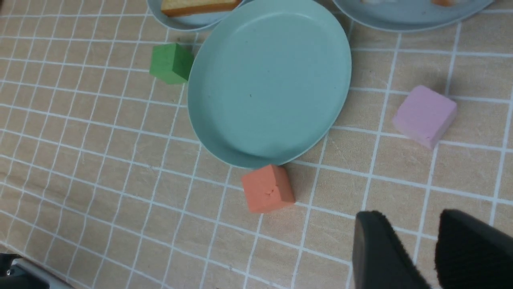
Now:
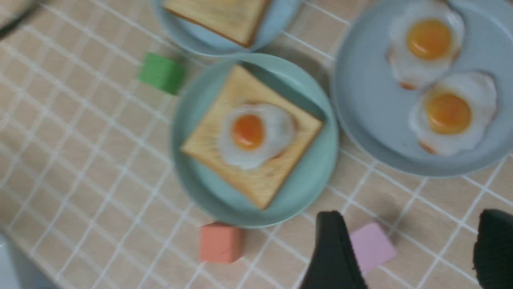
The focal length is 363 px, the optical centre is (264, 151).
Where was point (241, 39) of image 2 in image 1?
[231, 1]
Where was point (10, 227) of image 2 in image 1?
[68, 274]
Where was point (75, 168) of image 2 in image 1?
[116, 189]
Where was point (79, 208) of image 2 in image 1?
[127, 225]
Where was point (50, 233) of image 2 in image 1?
[105, 263]
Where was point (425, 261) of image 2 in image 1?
[498, 112]
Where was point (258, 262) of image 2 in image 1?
[314, 199]
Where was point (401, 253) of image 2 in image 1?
[467, 117]
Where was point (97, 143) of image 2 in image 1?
[131, 157]
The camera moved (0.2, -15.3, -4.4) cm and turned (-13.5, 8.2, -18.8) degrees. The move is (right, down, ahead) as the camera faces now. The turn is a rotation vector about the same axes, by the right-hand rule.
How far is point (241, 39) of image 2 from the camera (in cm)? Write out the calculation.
Same point in image 1: (231, 1)
Lens distortion: small
With the camera's turn undone = (231, 1) rotated by (13.5, -8.2, 18.8) degrees = (244, -127)
Disparity in y = -127 - 39 = -166 px
Pixels from centre = -127 - 151 = -278 px
Depth = (focal length · move down - pixels from centre · move ahead) / disparity = (363 · (-15.3) - (-278) · (-4.4)) / (-166) = (-5553.9 - 1223.2) / (-166) = -6777.1 / (-166) = 40.8 cm
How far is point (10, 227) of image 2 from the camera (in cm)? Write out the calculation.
Same point in image 1: (68, 274)
Lens distortion: small
With the camera's turn undone = (68, 274) rotated by (13.5, -8.2, 18.8) degrees = (-15, 111)
Disparity in y = 111 - 227 = -116 px
Pixels from centre = 111 - 151 = -40 px
Depth = (focal length · move down - pixels from centre · move ahead) / disparity = (363 · (-15.3) - (-40) · (-4.4)) / (-116) = (-5553.9 - 176) / (-116) = -5729.9 / (-116) = 49.4 cm
